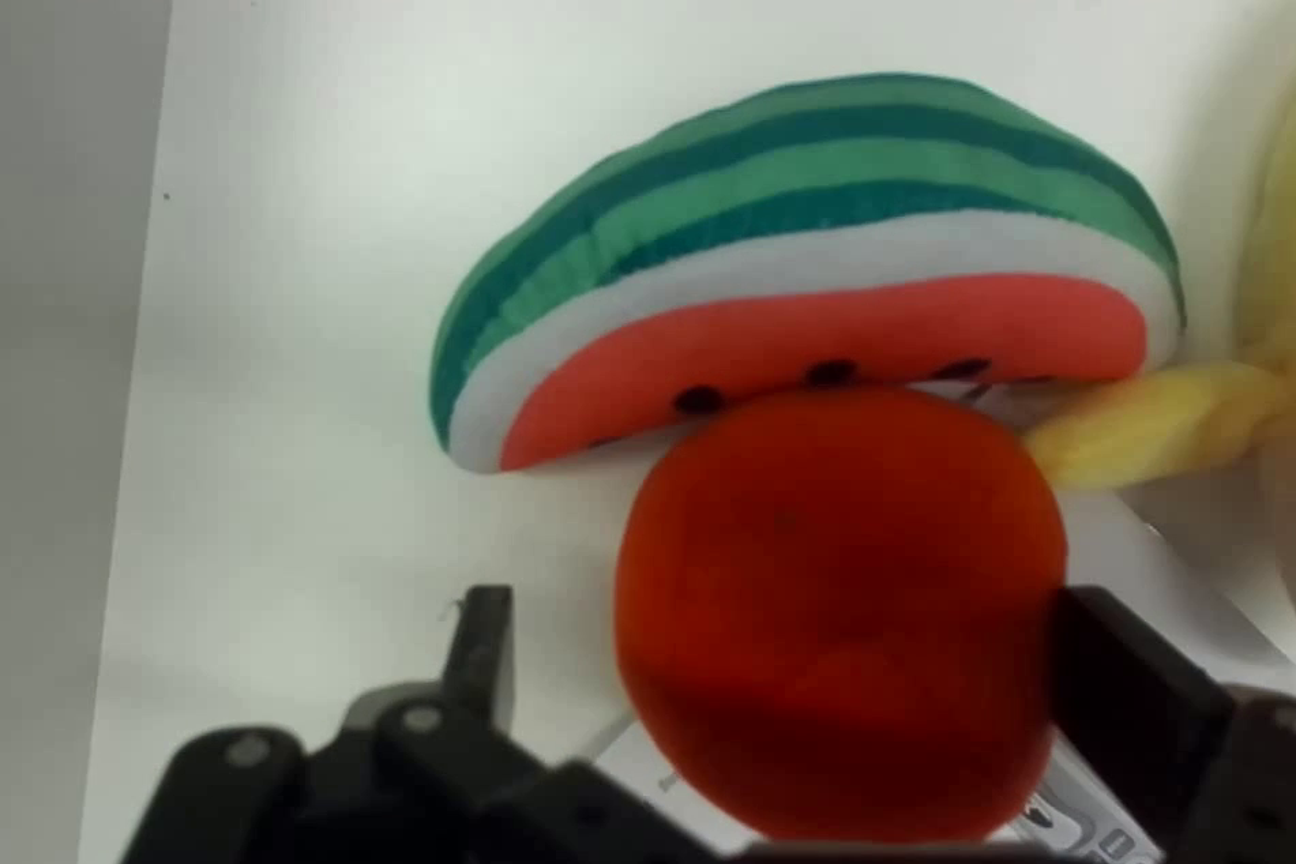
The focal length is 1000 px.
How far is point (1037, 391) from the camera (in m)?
0.184
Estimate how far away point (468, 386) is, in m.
0.173
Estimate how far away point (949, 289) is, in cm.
15.4
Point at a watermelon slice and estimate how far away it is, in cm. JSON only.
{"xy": [866, 229], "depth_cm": 14.9}
